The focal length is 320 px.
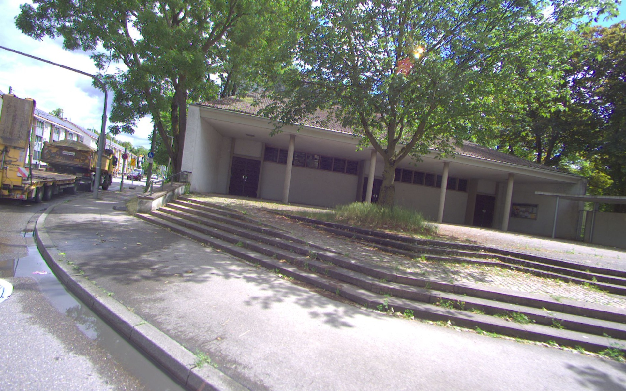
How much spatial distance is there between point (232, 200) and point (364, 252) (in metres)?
8.95

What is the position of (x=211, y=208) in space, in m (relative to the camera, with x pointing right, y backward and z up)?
(-3.54, -11.02, -0.13)

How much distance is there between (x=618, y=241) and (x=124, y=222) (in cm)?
2488

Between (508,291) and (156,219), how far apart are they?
30.9 feet

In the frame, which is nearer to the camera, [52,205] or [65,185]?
[52,205]

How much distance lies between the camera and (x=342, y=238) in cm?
818

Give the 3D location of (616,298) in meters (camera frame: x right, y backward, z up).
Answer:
(5.26, -5.61, -1.58)

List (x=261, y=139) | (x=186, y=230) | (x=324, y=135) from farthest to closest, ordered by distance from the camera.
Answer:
(x=261, y=139), (x=324, y=135), (x=186, y=230)

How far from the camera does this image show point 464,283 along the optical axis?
202 inches

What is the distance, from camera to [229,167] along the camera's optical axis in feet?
68.2

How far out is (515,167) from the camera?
63.8 feet

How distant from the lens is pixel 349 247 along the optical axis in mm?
7085

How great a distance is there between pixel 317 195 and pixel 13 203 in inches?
619

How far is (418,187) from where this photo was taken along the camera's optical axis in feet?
80.2

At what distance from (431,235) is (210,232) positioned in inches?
242

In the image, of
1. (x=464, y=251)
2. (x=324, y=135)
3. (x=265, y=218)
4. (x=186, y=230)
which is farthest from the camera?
(x=324, y=135)

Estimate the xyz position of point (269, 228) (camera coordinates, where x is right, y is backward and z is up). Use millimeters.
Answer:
(-1144, -8271, -605)

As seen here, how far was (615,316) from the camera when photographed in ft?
14.6

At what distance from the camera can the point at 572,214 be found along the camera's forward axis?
20906 mm

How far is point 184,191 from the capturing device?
573 inches

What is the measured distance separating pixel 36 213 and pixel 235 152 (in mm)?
11750

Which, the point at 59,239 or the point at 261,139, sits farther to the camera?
the point at 261,139

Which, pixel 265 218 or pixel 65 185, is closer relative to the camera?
pixel 265 218
